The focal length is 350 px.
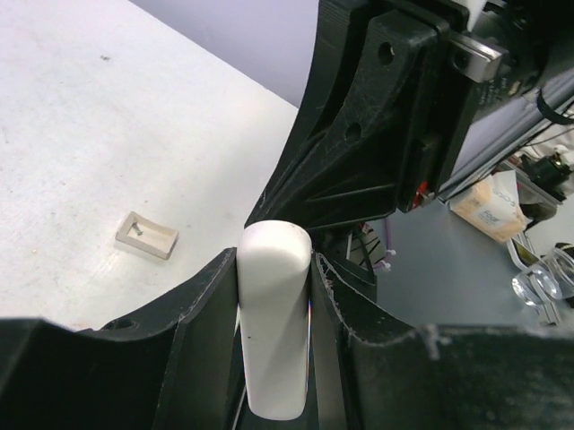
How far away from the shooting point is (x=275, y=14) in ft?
1.995

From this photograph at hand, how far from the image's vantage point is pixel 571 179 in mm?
1201

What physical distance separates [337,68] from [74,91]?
40.8 centimetres

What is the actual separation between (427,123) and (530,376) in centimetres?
14.0

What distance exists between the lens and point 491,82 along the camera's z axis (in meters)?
0.156

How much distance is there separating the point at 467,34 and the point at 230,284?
0.123 metres

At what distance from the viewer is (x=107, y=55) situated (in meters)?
0.496

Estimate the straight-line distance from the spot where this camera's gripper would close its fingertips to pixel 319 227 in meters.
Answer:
0.053

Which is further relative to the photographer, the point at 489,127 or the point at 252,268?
the point at 489,127

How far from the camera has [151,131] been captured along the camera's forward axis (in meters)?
0.452

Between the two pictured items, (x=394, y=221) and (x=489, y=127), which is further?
(x=489, y=127)

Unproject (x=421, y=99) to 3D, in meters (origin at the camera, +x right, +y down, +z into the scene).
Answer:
(0.053, -0.046, 0.136)

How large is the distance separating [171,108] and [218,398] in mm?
465

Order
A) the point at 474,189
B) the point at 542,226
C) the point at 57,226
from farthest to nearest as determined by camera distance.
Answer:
the point at 542,226
the point at 474,189
the point at 57,226

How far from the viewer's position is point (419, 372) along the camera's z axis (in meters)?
0.033

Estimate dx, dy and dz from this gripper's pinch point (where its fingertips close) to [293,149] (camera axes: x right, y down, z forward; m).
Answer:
(0.009, -0.051, 0.020)

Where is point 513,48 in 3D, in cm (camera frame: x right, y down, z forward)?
(10.3, -7.7, 15.7)

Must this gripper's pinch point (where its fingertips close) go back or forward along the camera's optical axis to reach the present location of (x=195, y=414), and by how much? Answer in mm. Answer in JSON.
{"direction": "back", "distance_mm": 68}

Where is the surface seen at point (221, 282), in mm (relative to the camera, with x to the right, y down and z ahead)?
(-20, 19, 108)

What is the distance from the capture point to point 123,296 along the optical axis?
1.039 ft

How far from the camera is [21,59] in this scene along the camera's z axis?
1.366 feet

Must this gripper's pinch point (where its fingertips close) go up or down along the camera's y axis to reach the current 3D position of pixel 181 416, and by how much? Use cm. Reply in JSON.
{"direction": "down", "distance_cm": 2.5}

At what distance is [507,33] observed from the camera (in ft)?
0.513

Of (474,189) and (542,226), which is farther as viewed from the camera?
(542,226)

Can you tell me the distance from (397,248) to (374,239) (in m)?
0.053

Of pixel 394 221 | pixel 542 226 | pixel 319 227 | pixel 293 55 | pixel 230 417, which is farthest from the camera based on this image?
pixel 542 226

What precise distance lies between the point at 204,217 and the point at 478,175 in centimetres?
55.8
